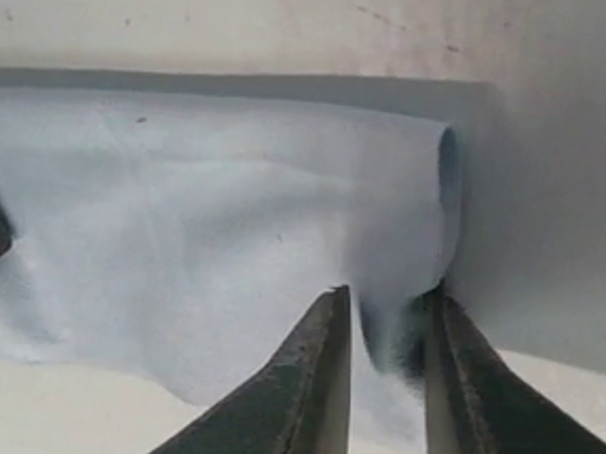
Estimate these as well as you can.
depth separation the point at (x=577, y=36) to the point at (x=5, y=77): 2.7in.
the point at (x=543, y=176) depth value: 5.0in.
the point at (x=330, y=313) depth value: 5.2in.
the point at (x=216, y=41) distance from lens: 5.8in.
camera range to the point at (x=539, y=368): 5.7in.
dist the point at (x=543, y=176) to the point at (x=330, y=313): 1.4in.
